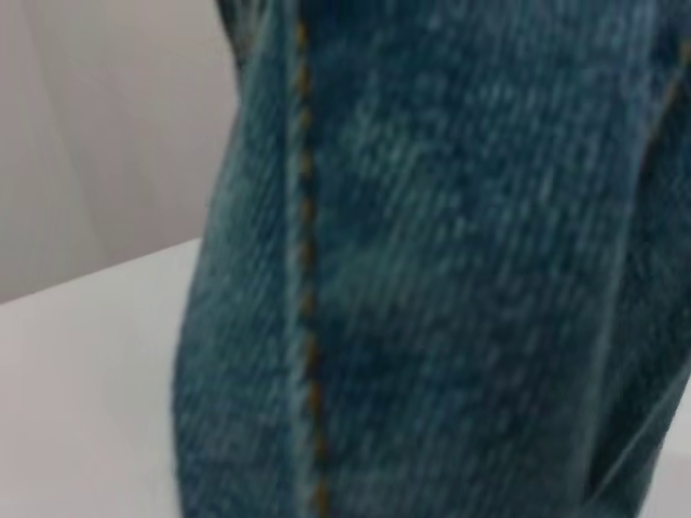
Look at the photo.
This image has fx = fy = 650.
Q: Check if the point at (x=184, y=249) is closer to camera than the point at (x=69, y=257). Answer in JSON.
A: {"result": true}
Q: Check if the point at (x=24, y=67) is closer to camera than the point at (x=75, y=461). Answer in JSON.
A: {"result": false}
Q: Check if the point at (x=204, y=111) is closer to camera than the point at (x=73, y=441). Answer in JSON.
A: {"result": false}
Q: Tell me the distance from the viewpoint to the point at (x=52, y=280). (in centimetres) Answer in JSON.
A: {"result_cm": 81.5}
